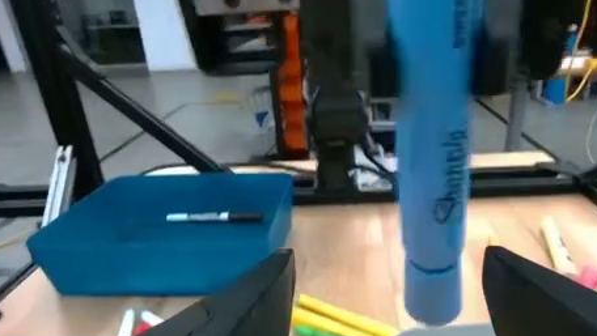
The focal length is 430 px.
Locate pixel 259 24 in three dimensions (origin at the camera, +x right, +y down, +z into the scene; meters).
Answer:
(-0.015, -0.058, 0.175)

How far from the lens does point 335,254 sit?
492 mm

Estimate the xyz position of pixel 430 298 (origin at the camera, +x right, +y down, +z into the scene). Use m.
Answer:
(0.036, 0.035, 0.109)

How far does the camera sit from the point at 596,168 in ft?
1.828

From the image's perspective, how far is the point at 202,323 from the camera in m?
0.066

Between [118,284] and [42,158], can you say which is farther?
[42,158]

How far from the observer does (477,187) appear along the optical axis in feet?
1.936

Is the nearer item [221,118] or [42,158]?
[42,158]

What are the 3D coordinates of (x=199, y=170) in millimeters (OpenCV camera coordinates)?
(-139, 5, 621)

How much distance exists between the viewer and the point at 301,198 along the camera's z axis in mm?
616

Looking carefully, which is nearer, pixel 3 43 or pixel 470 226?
pixel 470 226

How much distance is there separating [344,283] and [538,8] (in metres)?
0.361

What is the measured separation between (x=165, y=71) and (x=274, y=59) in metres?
5.656

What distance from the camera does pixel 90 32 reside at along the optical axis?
17.245 feet

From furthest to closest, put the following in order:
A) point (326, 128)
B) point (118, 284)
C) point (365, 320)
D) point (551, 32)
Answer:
1. point (326, 128)
2. point (118, 284)
3. point (365, 320)
4. point (551, 32)

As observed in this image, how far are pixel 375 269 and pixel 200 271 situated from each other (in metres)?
0.184

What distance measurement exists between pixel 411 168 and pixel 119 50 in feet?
18.968

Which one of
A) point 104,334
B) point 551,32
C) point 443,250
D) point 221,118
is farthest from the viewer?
point 221,118

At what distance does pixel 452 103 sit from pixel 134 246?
1.317 ft

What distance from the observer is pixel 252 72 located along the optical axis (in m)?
0.183

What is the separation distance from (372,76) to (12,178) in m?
3.425

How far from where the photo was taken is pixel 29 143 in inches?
142.45

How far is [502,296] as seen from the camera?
0.289 feet
